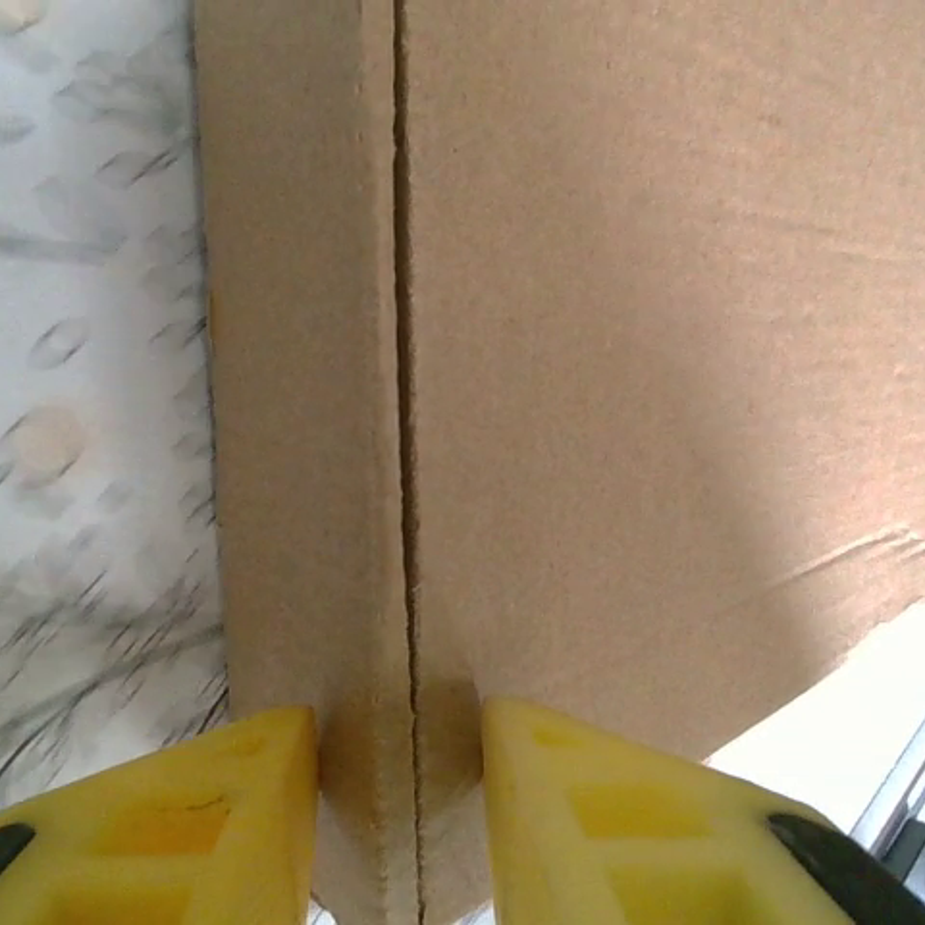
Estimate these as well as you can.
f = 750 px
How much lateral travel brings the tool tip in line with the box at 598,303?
right by 2.8 cm

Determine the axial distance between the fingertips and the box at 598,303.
3.6 cm

